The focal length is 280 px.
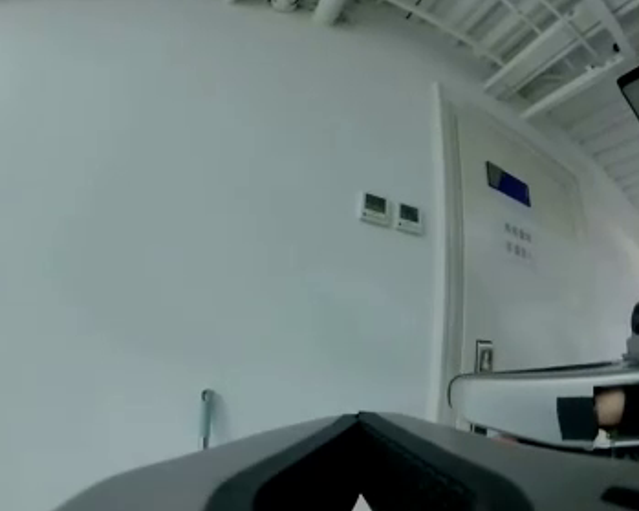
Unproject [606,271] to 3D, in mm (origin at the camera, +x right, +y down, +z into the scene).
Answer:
(1876, 77, 1248)

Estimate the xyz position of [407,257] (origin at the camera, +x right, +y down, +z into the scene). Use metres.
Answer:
(0.257, 0.004, 0.782)

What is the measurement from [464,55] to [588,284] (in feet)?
4.819

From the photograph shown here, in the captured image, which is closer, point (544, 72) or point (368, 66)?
point (368, 66)

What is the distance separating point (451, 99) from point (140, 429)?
5.025 ft

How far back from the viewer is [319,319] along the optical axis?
664mm

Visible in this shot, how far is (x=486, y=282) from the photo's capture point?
853 mm

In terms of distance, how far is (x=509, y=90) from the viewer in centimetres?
110.7

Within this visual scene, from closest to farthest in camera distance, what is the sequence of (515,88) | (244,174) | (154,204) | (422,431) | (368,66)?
(422,431)
(154,204)
(244,174)
(368,66)
(515,88)

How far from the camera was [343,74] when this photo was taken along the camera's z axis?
0.888 meters

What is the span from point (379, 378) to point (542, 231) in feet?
3.464

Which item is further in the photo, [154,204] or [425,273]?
[425,273]

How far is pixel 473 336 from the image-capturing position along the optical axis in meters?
0.786

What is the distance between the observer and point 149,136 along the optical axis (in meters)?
0.648

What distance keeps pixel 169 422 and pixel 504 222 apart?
1.262m

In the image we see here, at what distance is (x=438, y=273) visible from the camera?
78.9 cm

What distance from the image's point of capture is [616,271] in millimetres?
1315

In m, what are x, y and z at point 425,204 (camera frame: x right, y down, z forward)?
(0.342, -0.172, 0.850)

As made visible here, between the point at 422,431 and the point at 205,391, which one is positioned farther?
the point at 205,391

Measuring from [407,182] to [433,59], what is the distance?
2.561 feet

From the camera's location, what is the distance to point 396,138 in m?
0.882

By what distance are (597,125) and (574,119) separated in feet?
0.688

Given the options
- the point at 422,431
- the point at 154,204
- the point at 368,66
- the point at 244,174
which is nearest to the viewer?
the point at 422,431
